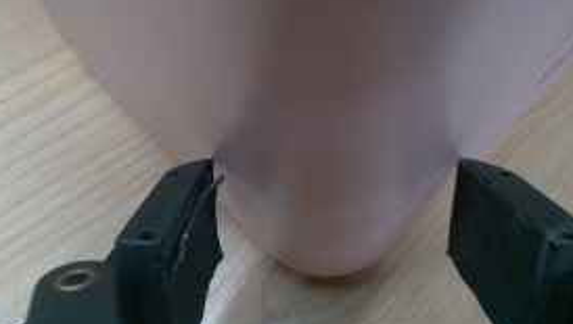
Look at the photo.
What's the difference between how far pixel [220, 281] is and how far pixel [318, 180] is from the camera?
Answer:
Pixel [220, 281] sits 56 mm further back.
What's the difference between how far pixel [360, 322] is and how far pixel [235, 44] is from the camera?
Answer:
Pixel [360, 322] sits 61 mm further back.
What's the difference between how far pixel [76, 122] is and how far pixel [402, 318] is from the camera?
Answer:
Pixel [76, 122] sits 40 mm further back.
